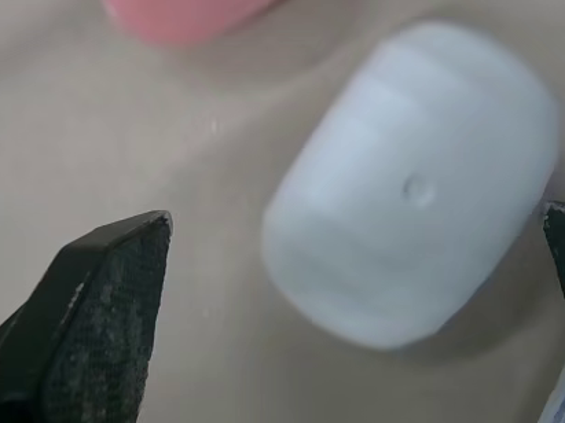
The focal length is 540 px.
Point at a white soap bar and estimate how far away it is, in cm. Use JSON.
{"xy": [417, 183], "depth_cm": 9.0}
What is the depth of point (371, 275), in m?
0.091
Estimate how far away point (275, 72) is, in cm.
11.8
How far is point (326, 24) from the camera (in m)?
0.119
